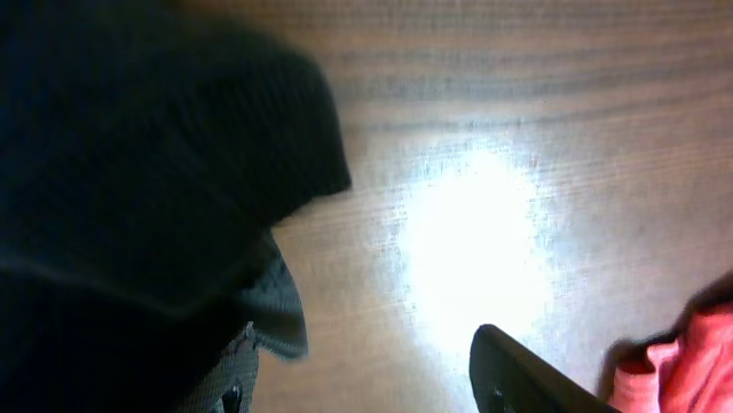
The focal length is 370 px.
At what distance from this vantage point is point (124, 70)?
9.1cm

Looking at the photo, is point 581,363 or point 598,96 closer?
point 598,96

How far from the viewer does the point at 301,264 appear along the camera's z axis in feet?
0.43

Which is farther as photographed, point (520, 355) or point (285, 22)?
point (285, 22)

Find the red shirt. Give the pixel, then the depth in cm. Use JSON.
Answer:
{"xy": [686, 367], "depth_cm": 20.7}

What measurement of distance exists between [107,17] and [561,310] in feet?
0.66

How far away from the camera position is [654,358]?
20.4 cm

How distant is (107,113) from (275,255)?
0.06 meters

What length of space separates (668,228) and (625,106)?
0.07 meters

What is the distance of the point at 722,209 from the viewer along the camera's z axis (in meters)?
0.17

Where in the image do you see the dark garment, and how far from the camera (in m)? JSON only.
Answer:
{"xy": [138, 172], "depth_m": 0.102}

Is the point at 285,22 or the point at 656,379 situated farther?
the point at 656,379

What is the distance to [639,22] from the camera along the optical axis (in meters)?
0.12

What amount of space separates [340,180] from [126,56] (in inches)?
2.55

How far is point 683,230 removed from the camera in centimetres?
16.9

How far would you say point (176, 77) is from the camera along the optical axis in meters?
0.10

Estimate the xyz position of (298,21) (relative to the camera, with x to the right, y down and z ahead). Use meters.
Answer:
(-0.017, -0.048, 0.096)

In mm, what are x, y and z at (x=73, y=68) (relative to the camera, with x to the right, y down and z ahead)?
(-70, -33, 88)

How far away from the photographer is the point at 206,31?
92mm
